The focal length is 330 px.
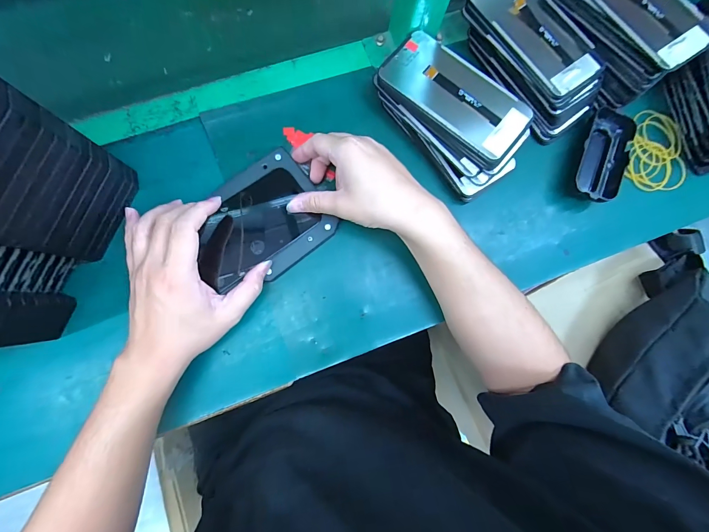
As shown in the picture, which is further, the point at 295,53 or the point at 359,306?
the point at 295,53

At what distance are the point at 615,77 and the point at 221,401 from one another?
0.547 metres

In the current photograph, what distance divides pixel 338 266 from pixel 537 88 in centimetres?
29.1

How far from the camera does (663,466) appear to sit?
216 millimetres

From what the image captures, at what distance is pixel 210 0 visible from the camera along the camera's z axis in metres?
0.399

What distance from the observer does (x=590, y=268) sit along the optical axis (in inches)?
16.91

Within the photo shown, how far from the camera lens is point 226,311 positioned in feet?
0.997

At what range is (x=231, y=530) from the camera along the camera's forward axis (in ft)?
1.025

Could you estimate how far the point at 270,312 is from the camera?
350mm

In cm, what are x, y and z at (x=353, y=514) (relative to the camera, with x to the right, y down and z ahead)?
(-0.1, 20.1, 26.6)

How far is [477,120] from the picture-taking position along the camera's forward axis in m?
0.339

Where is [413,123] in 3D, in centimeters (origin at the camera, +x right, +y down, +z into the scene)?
(6.5, -15.7, 36.0)

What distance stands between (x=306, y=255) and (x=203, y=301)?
0.111m

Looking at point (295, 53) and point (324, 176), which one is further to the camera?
point (295, 53)

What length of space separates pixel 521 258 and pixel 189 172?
38.4cm

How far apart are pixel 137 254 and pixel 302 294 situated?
154 mm

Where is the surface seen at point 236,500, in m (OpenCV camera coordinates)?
(-0.126, 0.251, 0.350)

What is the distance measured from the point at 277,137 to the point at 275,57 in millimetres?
114

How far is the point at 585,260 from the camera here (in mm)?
389

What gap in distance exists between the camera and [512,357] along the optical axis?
314 mm

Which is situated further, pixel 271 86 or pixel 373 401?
pixel 373 401
